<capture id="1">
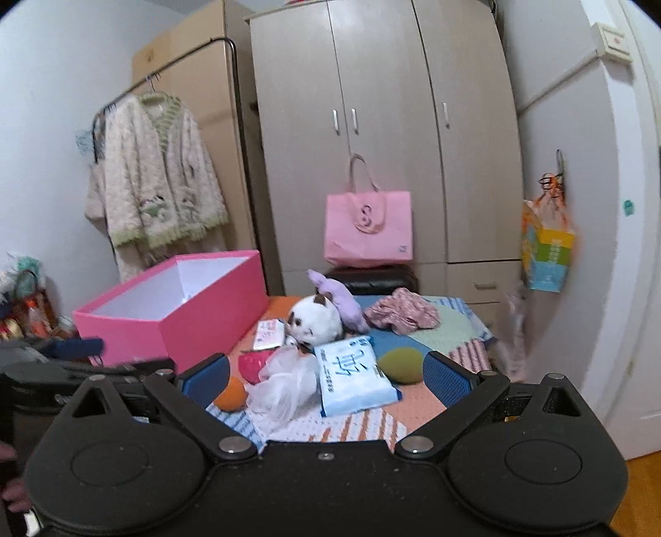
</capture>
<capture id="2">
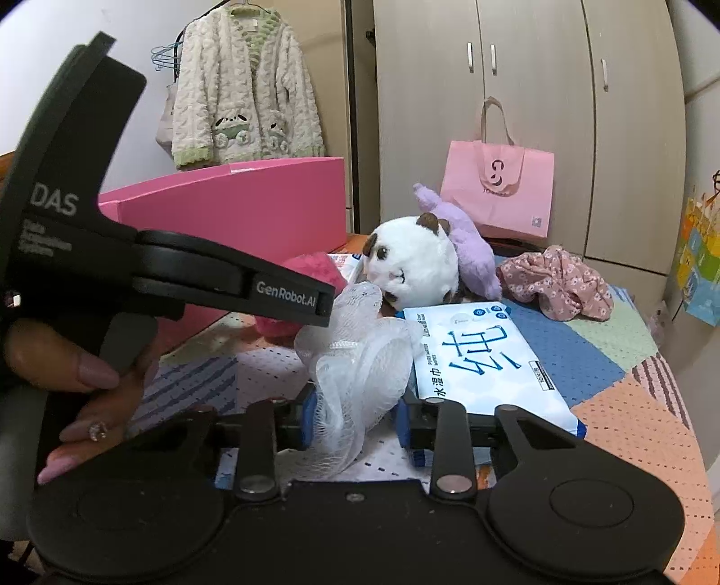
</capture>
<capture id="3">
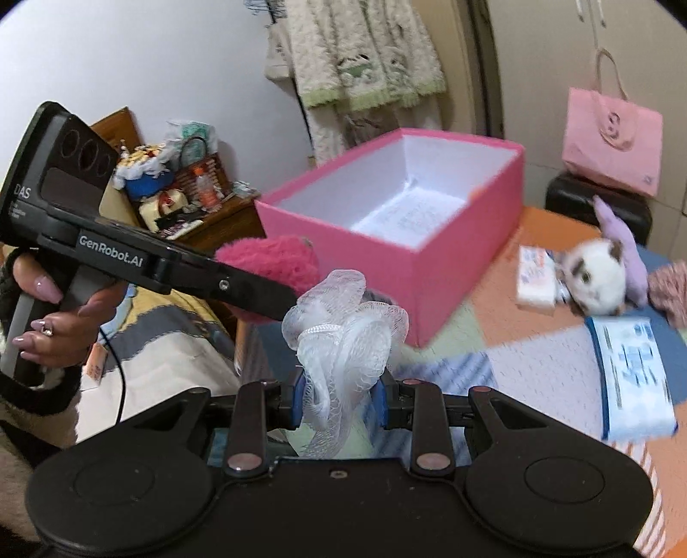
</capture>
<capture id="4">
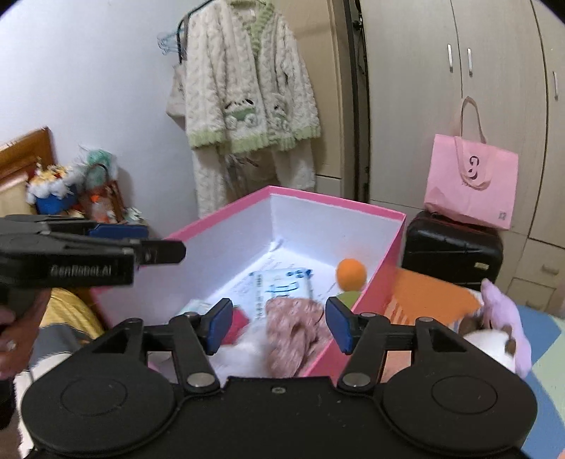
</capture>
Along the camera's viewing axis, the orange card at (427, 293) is 32.0 centimeters out.
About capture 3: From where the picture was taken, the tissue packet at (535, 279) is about 28.1 centimeters away.
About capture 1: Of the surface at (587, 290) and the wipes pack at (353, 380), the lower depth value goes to the wipes pack at (353, 380).
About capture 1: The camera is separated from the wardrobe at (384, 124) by 104.7 centimeters.
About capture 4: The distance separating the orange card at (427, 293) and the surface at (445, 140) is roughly 66.2 centimeters.
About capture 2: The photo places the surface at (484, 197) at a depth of 83.6 centimeters.
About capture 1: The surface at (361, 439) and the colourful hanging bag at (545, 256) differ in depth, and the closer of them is the surface at (361, 439).
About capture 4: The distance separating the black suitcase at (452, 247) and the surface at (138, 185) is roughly 144.7 centimeters.
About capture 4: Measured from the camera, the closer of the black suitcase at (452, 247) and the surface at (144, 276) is the surface at (144, 276).
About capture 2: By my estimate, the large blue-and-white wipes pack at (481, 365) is 16.7 centimeters from the camera.
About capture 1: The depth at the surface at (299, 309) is 40.5 centimeters.
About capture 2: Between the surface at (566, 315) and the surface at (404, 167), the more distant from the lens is the surface at (404, 167).
